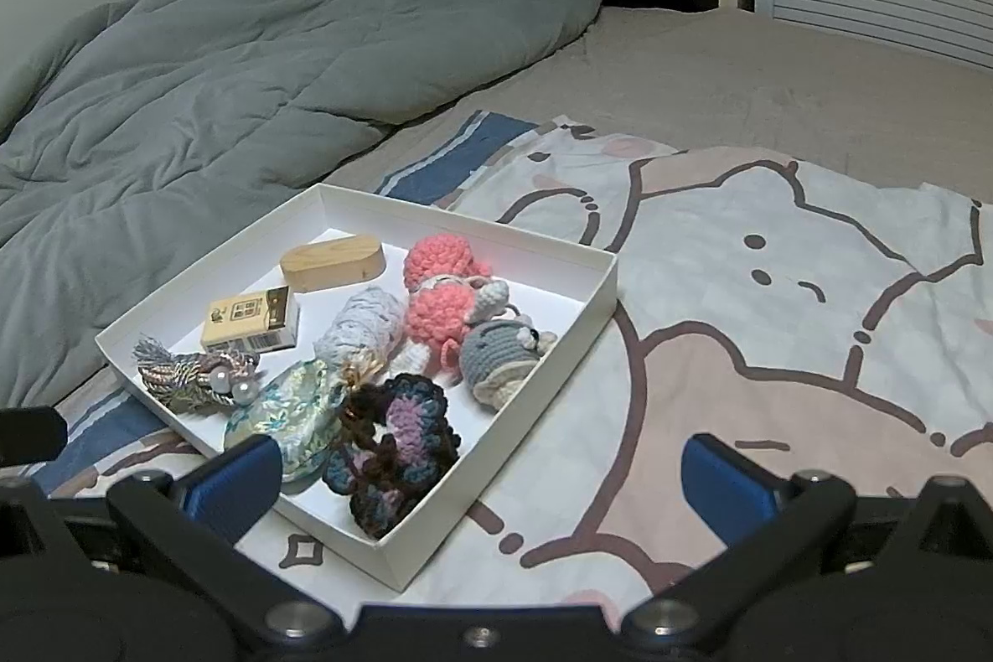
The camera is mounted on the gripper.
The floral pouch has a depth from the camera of 0.361 m.
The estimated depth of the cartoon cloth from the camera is 0.414 m.
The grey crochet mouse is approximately 0.055 m in width.
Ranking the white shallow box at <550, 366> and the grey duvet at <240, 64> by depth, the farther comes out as the grey duvet.
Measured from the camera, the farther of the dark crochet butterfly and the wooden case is the wooden case.
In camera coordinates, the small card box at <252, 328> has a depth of 0.451 m.
